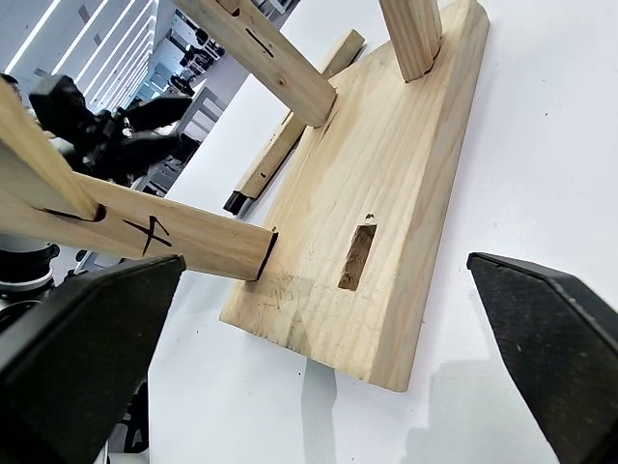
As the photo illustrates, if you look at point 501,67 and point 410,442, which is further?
point 501,67

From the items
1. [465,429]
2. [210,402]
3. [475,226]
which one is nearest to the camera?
[465,429]

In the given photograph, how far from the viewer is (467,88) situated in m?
0.165

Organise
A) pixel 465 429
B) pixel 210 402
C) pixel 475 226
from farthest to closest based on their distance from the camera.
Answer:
pixel 210 402
pixel 475 226
pixel 465 429

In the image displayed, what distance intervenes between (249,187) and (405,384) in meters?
0.263

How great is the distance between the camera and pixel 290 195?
22.8cm

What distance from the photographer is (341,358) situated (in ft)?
0.402

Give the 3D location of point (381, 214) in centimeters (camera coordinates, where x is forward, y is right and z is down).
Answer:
(14.3, 3.0, -1.6)

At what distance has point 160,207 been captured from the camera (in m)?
0.166

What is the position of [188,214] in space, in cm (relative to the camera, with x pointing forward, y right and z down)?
(17.4, -7.8, -1.9)

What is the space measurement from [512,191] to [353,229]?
0.072 m

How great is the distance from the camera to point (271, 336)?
0.165 meters

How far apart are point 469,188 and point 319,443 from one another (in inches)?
5.67

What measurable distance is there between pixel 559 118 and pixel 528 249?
6.4 cm

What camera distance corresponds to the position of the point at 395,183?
146mm

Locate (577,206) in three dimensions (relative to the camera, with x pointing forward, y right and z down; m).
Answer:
(0.110, 0.097, -0.015)

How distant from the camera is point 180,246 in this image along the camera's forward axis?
0.570ft

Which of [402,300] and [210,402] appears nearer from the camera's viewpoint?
[402,300]

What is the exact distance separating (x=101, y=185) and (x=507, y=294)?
179 millimetres

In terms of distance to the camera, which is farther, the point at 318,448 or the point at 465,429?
the point at 318,448

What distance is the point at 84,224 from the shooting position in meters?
0.148

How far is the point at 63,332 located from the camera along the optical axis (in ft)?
0.183

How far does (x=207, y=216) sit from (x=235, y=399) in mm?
127
